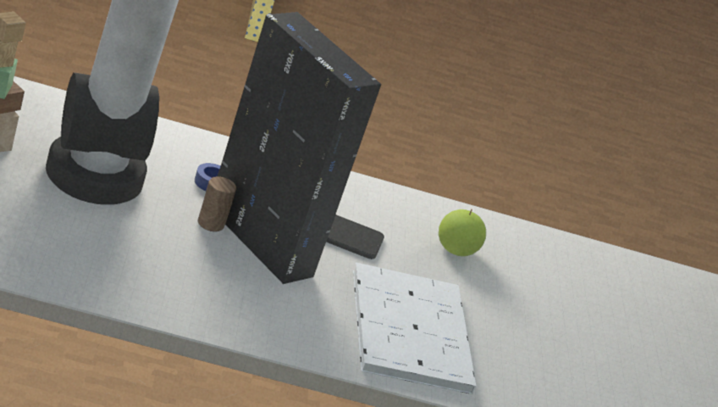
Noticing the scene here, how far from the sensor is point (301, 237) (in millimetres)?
2140

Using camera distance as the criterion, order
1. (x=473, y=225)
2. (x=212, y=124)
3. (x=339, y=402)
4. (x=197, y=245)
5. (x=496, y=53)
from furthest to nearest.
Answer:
(x=496, y=53) → (x=212, y=124) → (x=339, y=402) → (x=473, y=225) → (x=197, y=245)

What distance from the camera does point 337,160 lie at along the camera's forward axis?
209.1 centimetres

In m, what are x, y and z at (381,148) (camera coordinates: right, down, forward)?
(0.058, -0.141, 4.136)

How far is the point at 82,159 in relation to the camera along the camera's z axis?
2.202m

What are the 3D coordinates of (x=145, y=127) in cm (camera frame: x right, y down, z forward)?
(-28.9, -10.2, 216.9)

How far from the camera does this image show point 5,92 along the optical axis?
2.181 meters

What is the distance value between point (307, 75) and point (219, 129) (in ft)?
6.291

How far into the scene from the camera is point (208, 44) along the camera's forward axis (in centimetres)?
432.8

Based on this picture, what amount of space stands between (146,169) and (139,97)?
14.4cm

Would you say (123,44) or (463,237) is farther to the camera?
(463,237)

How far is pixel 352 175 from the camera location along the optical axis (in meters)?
2.475

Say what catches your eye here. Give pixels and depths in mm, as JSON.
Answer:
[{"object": "book", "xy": [412, 329], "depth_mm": 2155}, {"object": "block", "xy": [11, 27], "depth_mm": 2133}]

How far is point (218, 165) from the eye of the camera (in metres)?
2.345

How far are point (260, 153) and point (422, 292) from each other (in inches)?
11.75

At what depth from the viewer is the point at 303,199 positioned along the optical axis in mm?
2119

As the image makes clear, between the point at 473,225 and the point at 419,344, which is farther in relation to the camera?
the point at 473,225

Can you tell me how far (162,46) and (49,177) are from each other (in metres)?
0.263
